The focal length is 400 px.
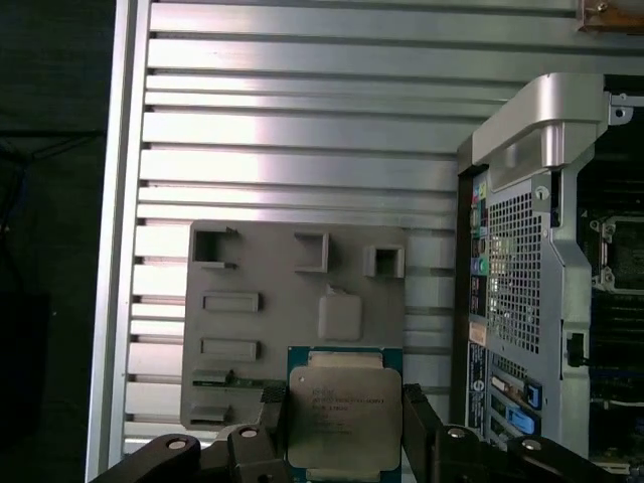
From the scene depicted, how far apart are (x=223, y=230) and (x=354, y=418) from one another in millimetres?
253

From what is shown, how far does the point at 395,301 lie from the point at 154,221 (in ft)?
0.861

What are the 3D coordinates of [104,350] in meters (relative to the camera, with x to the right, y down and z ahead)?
(-0.220, 0.107, 0.404)

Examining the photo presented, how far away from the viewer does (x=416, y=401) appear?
139 millimetres

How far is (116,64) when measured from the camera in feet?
1.374

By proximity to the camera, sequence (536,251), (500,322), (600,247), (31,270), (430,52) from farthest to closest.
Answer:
(31,270), (430,52), (600,247), (500,322), (536,251)

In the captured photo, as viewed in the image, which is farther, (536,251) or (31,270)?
(31,270)

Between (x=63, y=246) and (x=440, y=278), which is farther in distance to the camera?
(x=63, y=246)

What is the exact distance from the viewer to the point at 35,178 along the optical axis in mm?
1272

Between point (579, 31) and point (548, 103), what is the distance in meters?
0.260

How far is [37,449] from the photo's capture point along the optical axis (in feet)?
3.985

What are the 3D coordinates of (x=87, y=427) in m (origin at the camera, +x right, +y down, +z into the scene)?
(-0.718, 0.560, 1.218)

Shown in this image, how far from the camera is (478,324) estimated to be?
36.3cm

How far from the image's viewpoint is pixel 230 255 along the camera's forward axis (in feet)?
1.319

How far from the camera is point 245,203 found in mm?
412

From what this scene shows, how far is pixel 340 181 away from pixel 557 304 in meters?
0.235

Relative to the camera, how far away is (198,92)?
0.419m

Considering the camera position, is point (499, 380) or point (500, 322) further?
point (499, 380)

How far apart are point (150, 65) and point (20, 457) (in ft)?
4.497

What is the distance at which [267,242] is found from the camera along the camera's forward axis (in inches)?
15.86

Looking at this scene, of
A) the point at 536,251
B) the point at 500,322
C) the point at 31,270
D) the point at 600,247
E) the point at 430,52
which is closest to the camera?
the point at 536,251

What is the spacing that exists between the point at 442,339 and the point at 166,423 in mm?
291

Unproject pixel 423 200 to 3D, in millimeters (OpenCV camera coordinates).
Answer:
(106, -46, 411)
